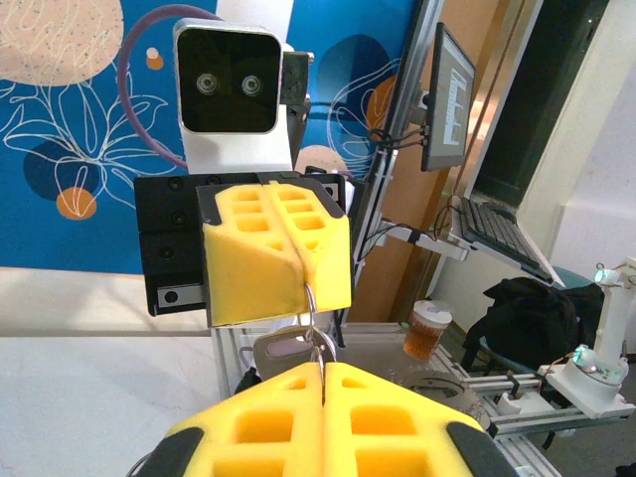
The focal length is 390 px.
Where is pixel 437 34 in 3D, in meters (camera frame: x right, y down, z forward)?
(0.186, -0.317, 0.604)

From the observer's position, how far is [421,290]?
4.135 feet

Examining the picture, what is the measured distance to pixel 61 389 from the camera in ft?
2.063

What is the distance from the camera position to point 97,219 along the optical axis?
2.312ft

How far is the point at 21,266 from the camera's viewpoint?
2.276 ft

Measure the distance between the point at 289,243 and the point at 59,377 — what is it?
0.716m

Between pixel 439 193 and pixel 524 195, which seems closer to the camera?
pixel 439 193

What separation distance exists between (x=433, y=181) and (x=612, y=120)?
1.451 metres

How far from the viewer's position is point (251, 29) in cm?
15.9

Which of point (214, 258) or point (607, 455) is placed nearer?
point (214, 258)

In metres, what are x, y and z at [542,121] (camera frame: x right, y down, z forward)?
(1.334, -0.693, 2.312)

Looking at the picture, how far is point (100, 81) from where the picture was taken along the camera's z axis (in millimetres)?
623

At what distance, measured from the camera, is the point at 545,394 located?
938 mm

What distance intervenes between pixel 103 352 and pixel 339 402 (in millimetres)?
792

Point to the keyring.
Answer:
(312, 310)

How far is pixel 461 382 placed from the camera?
0.830 m

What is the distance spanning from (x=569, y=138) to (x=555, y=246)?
603 mm

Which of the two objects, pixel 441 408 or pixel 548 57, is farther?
pixel 548 57
